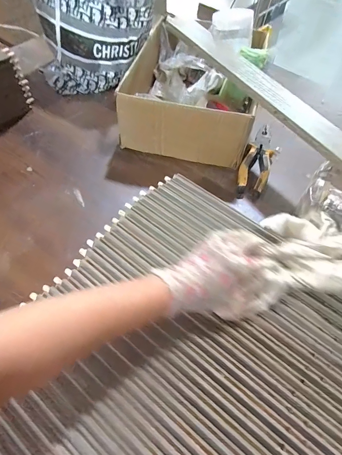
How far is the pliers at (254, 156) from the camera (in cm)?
60.6
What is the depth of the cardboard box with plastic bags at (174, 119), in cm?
63.8
